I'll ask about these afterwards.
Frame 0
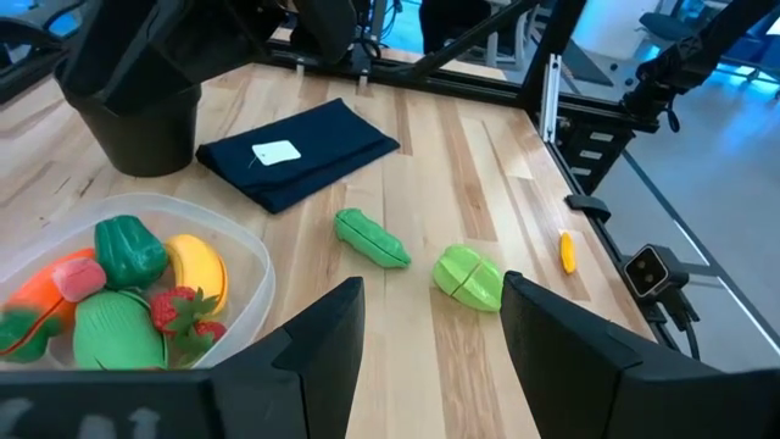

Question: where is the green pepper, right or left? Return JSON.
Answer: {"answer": "left"}

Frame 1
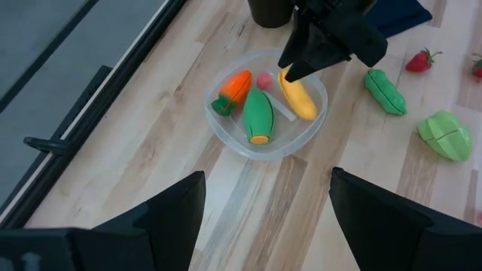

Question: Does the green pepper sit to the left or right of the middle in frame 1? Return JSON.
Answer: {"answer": "right"}

